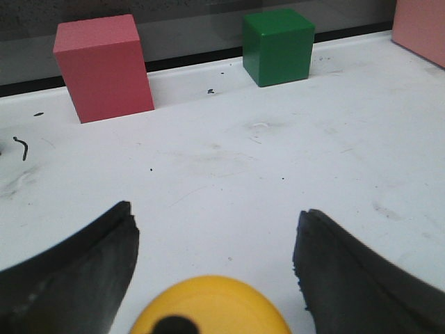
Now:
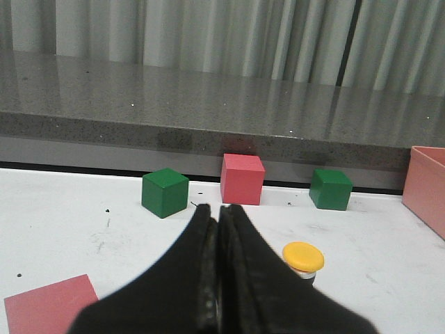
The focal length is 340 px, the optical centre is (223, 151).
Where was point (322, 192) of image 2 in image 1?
[262, 55]
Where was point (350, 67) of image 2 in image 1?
out of view
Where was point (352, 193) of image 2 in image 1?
[314, 46]
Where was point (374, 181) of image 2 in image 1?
[345, 17]
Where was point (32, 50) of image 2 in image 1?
out of view
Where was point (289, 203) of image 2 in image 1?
[211, 90]
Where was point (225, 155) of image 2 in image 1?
[60, 27]
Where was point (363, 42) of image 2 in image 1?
out of view
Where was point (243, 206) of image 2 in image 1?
[121, 119]
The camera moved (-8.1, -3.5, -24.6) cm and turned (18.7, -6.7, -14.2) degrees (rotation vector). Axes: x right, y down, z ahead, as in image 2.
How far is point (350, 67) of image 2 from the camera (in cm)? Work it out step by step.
In image 1: out of view, so can't triangulate
Estimated depth ≈ 116.8 cm
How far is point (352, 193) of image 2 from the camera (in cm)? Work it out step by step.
In image 1: (314, 46)
Lens distortion: small
Corrected for the turn = (314, 46) rotated by (-18.7, 6.7, 14.2) degrees = (364, 188)
Disparity in x = 364 - 352 = 12 px
Pixels from centre = 364 - 223 = 141 px
Depth = (focal length × move right - pixels from centre × move ahead) / disparity = (340 × (-8.1) - 141 × (-24.6)) / 12 = (-2754 - (-3468.6)) / 12 = 714.6 / 12 = 59.6 cm
